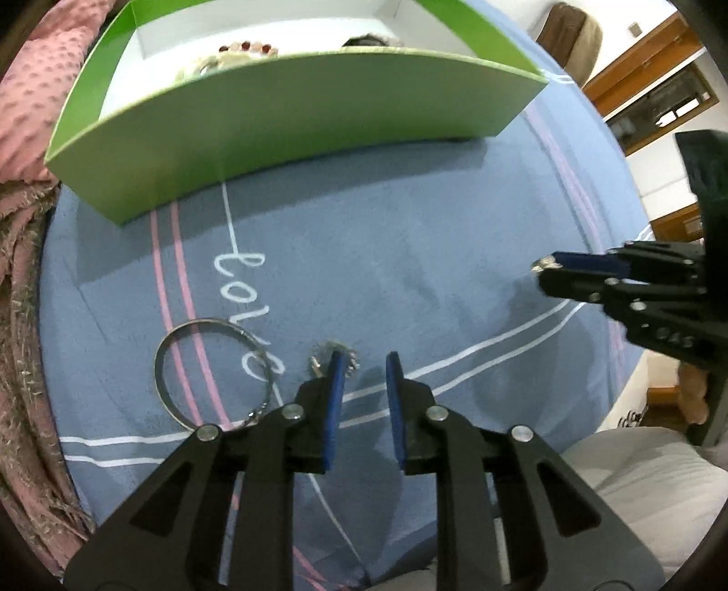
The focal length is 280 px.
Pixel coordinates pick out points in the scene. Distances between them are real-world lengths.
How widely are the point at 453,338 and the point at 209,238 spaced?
14.1 cm

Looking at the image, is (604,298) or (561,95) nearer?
(604,298)

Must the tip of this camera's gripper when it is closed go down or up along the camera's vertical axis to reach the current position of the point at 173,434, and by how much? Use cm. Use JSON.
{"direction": "down", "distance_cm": 3.8}

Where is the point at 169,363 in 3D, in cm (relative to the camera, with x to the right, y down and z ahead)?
(-9.5, 3.6, 10.9)

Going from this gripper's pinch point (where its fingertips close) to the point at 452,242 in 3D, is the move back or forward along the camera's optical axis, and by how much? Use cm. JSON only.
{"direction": "forward", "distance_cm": 3.0}

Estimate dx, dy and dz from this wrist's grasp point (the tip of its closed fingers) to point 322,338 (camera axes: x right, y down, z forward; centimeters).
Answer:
(-2.0, -1.1, 0.1)

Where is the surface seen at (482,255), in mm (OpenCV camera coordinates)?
(75, -22, 165)

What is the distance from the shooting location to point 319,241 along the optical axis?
0.140m

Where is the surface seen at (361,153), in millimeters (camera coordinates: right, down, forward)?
(-1, -83, 155)

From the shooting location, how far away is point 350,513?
0.117 m

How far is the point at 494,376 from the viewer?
15.2cm

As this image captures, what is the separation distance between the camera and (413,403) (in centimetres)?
8.5

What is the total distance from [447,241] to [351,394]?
0.334ft

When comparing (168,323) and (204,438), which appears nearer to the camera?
(204,438)

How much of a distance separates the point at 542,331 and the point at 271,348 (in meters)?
0.175

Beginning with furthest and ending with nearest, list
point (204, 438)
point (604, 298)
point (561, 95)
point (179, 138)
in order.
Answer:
1. point (561, 95)
2. point (604, 298)
3. point (179, 138)
4. point (204, 438)

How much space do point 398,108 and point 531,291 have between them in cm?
14.6

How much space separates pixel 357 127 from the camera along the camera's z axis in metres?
0.130

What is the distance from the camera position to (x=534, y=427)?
15.4cm

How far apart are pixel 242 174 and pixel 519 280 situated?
0.186 meters

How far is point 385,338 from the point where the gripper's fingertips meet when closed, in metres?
0.018

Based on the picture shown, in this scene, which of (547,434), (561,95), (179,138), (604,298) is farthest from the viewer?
(561,95)

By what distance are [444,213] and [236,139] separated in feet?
0.406

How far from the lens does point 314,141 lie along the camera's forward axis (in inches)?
5.12

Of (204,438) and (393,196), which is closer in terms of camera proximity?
(204,438)

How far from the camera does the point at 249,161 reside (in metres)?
0.123

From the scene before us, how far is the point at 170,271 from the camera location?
4.59 inches
